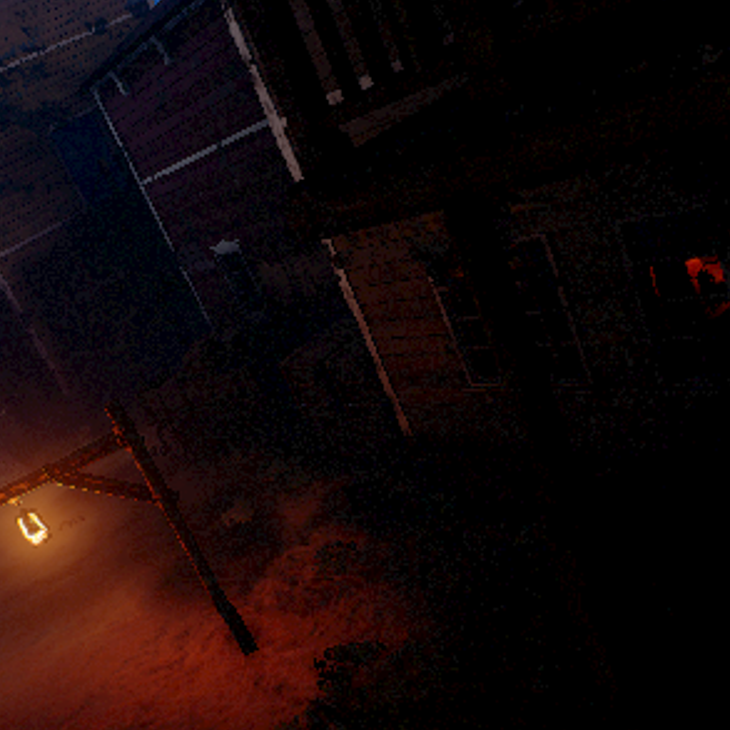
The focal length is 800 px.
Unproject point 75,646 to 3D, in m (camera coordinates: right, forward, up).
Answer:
(-4.11, 10.46, -4.00)

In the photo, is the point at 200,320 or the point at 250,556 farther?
the point at 200,320

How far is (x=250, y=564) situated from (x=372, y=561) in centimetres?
201

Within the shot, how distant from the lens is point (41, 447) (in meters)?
20.5

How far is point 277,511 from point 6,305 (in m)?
12.6

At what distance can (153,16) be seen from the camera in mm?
14489

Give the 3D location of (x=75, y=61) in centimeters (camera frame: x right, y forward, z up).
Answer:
(-794, 2158, 818)

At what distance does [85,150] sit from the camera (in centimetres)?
2972

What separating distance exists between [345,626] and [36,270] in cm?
1455

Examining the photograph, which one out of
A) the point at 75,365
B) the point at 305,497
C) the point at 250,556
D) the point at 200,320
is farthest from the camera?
the point at 200,320

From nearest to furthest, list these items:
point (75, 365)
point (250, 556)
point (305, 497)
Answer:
point (250, 556), point (305, 497), point (75, 365)

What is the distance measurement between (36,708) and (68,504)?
7.02 meters

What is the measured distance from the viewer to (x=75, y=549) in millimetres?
13555

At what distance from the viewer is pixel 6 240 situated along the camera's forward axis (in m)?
20.1

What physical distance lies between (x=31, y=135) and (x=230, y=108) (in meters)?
9.86

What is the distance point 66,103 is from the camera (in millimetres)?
21351

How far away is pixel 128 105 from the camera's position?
15524mm

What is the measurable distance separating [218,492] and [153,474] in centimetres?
549

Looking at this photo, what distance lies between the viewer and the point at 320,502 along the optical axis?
38.4 ft

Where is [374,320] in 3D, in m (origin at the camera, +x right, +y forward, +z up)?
(0.04, 9.13, 0.46)

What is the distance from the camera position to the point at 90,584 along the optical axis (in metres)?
12.1
